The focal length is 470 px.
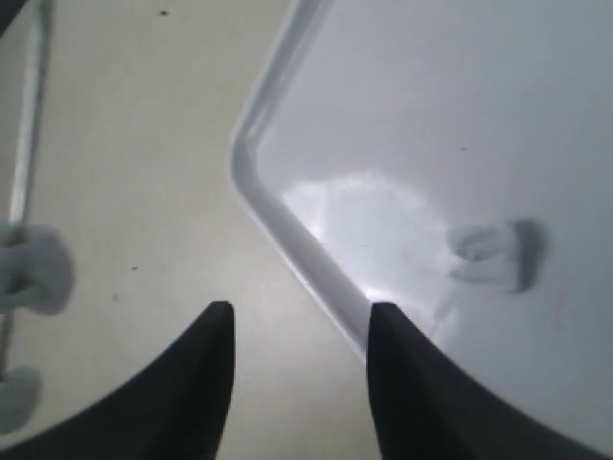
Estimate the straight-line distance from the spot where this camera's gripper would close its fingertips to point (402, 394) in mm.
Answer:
37

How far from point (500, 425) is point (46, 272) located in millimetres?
560

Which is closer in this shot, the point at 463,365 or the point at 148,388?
the point at 148,388

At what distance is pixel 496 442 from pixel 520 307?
127 millimetres

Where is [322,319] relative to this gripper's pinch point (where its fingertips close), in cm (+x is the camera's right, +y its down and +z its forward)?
(1.0, 2.5, 12.6)

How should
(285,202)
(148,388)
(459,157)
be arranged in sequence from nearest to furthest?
(148,388)
(459,157)
(285,202)

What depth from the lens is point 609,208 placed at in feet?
0.523

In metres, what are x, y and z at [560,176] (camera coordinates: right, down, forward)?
(0.091, -0.012, 0.170)

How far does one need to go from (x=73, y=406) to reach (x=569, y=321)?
0.454 meters

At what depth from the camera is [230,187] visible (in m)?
0.308

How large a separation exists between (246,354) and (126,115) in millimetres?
245

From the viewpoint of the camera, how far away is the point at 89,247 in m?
0.454

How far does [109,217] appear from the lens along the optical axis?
42.8 centimetres

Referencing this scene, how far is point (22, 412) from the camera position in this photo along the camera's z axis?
0.555 meters

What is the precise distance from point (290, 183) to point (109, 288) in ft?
0.784

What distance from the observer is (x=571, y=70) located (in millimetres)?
169

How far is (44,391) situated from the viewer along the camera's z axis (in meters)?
0.512

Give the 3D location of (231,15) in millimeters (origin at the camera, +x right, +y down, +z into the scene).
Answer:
(-49, -130, 318)

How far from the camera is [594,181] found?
0.534ft

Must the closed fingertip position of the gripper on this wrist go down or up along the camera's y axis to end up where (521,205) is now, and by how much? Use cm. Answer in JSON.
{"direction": "up", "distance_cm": 3.4}

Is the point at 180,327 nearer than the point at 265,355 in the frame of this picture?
No

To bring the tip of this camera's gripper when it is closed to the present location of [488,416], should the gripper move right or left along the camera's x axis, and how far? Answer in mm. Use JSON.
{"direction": "right", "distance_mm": 28}

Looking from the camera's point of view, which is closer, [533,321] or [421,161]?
[533,321]

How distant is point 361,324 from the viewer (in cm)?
22.4

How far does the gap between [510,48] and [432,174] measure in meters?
0.057

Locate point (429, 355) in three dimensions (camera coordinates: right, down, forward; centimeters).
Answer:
(2.4, 2.8, 9.1)

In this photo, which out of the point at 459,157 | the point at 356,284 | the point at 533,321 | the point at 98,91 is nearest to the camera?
the point at 533,321
